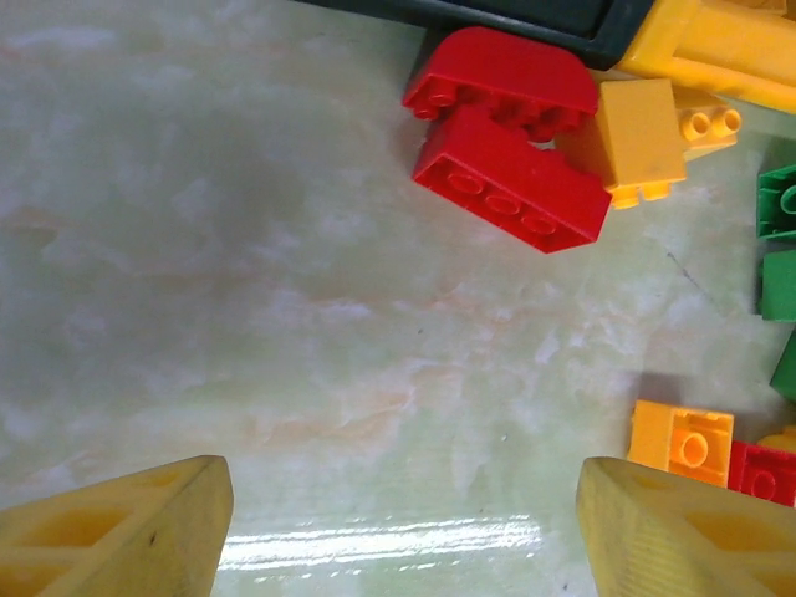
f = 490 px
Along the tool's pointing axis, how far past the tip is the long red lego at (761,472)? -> About 7.3 centimeters along the axis.
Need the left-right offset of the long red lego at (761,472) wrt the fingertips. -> About 14.7 centimeters right, I think.
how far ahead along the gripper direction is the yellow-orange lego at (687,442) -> Estimated 7.3 centimeters.
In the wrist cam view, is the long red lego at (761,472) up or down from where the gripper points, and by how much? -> That's 8.7 centimeters down, gripper frame.
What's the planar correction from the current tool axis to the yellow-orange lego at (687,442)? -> Move 11.2 centimeters right and 7.1 centimeters down.
